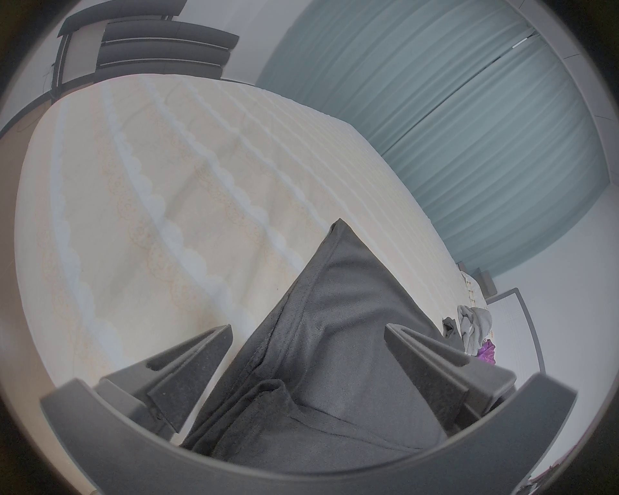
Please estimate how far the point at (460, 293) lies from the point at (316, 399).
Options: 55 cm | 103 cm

103 cm

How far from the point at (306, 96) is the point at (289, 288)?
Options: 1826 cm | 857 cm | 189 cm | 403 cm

189 cm

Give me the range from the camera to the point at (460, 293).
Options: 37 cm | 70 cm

70 cm

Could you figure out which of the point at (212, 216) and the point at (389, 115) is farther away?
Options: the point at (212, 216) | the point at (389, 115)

the point at (389, 115)

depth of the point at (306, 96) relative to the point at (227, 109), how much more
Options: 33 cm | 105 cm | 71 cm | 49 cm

105 cm

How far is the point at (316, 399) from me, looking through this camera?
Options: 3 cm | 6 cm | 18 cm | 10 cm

10 cm

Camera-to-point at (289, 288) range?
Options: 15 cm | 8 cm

15 cm

